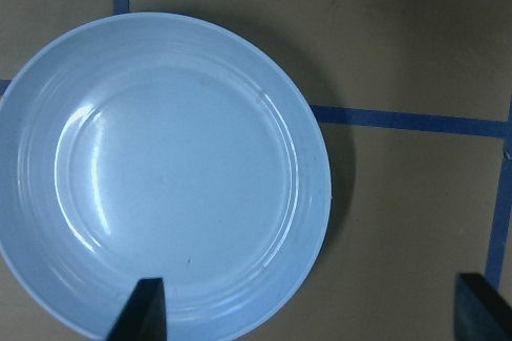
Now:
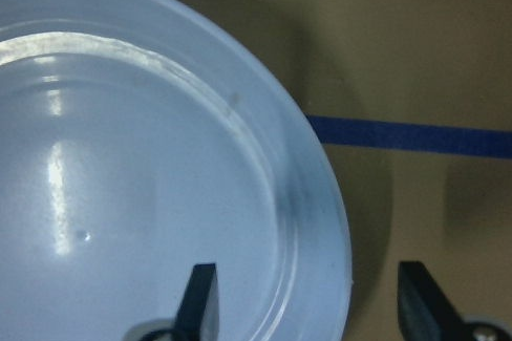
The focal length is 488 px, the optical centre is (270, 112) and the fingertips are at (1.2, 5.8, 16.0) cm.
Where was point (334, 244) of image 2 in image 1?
[320, 179]
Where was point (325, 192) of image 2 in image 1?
[316, 147]
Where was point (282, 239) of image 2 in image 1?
[289, 181]
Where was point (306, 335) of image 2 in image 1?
[304, 238]
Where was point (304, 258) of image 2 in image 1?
[302, 192]
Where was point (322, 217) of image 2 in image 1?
[313, 163]
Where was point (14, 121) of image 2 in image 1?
[125, 107]
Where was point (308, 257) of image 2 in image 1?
[305, 190]
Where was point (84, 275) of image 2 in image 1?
[162, 206]
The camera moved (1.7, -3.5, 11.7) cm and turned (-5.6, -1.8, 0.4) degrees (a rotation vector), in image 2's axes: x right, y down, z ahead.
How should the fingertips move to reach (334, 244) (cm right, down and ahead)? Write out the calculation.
Match in image 1: (320, 179)
Lens distortion: small
With the camera's turn undone = (320, 179) rotated by (5.6, 1.8, -0.4) degrees = (335, 131)
Shift in y = 131 − 244 = -113 px
Pixels from centre = 131 − 112 = 19 px
Depth = (focal length × move down − pixels from centre × move ahead) / shift = (488 × (-3.5) − 19 × 11.7) / (-113) = (-1708 − 222.3) / (-113) = -1930.3 / (-113) = 17.1 cm
Right of the camera = (x − centre x) × depth / focal length = (334 − 270) × 17.1 / 488 = 2.2 cm
Down from the camera = (y − centre y) × depth / focal length = (244 − 112) × 17.1 / 488 = 4.6 cm
From the fingertips = (right, down, depth) − fingertips = (2.2, 4.6, 17.1) − (1.2, 5.8, 16.0) = (1.0, -1.2, 1.1) cm
Would closing now pinch that exact spot? maybe
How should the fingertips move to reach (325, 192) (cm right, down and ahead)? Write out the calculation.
Match in image 1: (316, 147)
Lens distortion: small
With the camera's turn undone = (316, 147) rotated by (5.6, 1.8, -0.4) degrees = (331, 99)
Shift in y = 99 − 192 = -93 px
Pixels from centre = 99 − 112 = -13 px
Depth = (focal length × move down − pixels from centre × move ahead) / shift = (488 × (-3.5) − (-13) × 11.7) / (-93) = (-1708 − (-152.1)) / (-93) = -1555.9 / (-93) = 16.7 cm
Right of the camera = (x − centre x) × depth / focal length = (325 − 270) × 16.7 / 488 = 1.9 cm
Down from the camera = (y − centre y) × depth / focal length = (192 − 112) × 16.7 / 488 = 2.7 cm
From the fingertips = (right, down, depth) − fingertips = (1.9, 2.7, 16.7) − (1.2, 5.8, 16.0) = (0.7, -3.1, 0.7) cm
Would closing now pinch that exact spot? no
